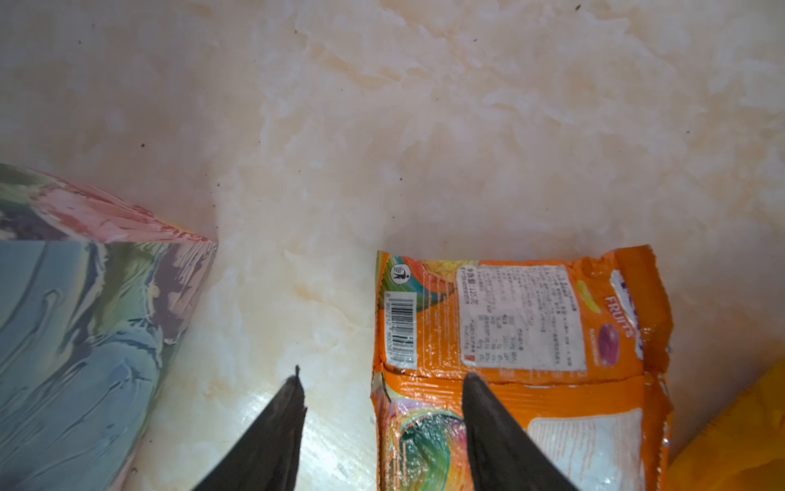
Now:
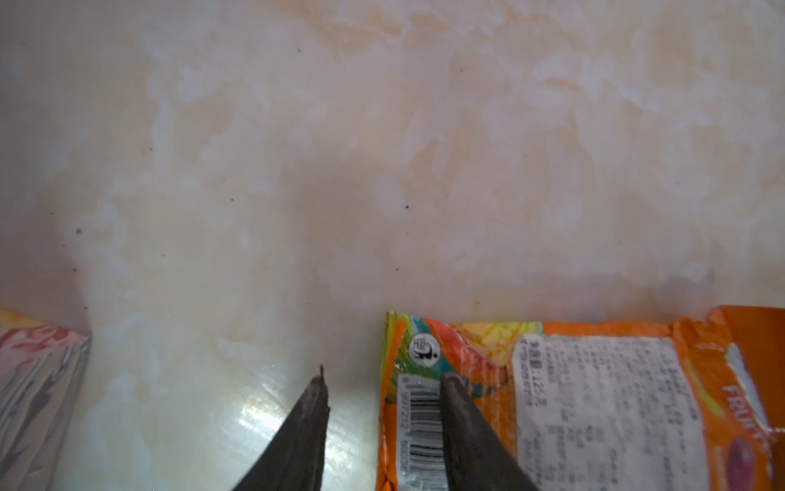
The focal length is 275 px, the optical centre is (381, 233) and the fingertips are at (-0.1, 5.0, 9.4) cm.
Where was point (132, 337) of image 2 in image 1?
[239, 246]
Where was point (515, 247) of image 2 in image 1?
[470, 210]
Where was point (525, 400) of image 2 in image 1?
[465, 301]
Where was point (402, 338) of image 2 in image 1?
[385, 267]
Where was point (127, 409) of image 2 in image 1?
[232, 288]
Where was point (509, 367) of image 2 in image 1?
[455, 283]
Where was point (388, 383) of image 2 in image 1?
[378, 295]
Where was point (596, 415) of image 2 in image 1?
[509, 308]
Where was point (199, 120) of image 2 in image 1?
[285, 127]
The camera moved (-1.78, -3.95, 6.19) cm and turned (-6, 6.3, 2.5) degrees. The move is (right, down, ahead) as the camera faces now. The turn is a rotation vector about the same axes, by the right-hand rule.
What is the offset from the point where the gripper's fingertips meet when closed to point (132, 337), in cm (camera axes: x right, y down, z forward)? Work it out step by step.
In image 1: (239, 246)
Lens distortion: small
Corrected for the turn = (239, 246) rotated by (6, -6.3, -2.5) degrees = (198, 224)
Shift in y = 224 − 337 = -113 px
Pixels from centre = 224 − 233 = -9 px
Depth = (focal length × move down − pixels from centre × move ahead) / shift = (275 × (-3.95) − (-9) × 6.19) / (-113) = (-1086.25 − (-55.71)) / (-113) = -1030.54 / (-113) = 9.1 cm
Right of the camera ≈ -8.3 cm
Down from the camera ≈ 3.3 cm
From the fingertips = (right, down, depth) − fingertips = (-8.3, 3.3, 9.1) − (-0.1, 5.0, 9.4) = (-8.2, -1.7, -0.3) cm
Is that point where the fingertips would close? no
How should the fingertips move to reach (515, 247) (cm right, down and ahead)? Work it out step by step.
In image 1: (470, 210)
Lens distortion: small
Corrected for the turn = (470, 210) rotated by (6, -6.3, -2.5) degrees = (437, 179)
Shift in x = 437 − 515 = -78 px
Pixels from centre = 437 − 381 = 56 px
Depth = (focal length × move right − pixels from centre × move ahead) / shift = (275 × (-1.78) − 56 × 6.19) / (-78) = (-489.5 − 346.64) / (-78) = -836.14 / (-78) = 10.7 cm
Right of the camera = (x − centre x) × depth / focal length = (515 − 381) × 10.7 / 275 = 5.2 cm
Down from the camera = (y − centre y) × depth / focal length = (247 − 233) × 10.7 / 275 = 0.5 cm
From the fingertips = (right, down, depth) − fingertips = (5.2, 0.5, 10.7) − (-0.1, 5.0, 9.4) = (5.3, -4.5, 1.3) cm
Is that point where the fingertips would close? no
